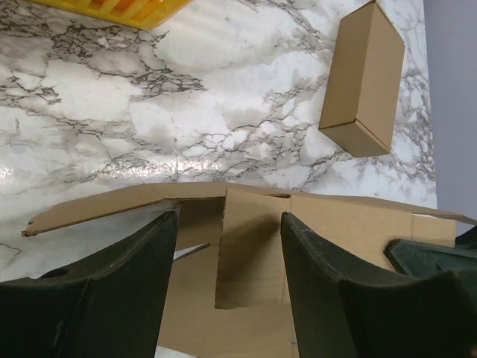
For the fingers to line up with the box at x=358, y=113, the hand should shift 14.4 cm right.
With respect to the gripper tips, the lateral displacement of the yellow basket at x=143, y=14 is 6.3 cm left.
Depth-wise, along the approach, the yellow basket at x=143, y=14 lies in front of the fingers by 14.3 cm.
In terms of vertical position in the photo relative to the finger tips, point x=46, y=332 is further down.
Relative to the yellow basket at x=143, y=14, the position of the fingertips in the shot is lower.
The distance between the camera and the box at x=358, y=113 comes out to 33.8 cm.
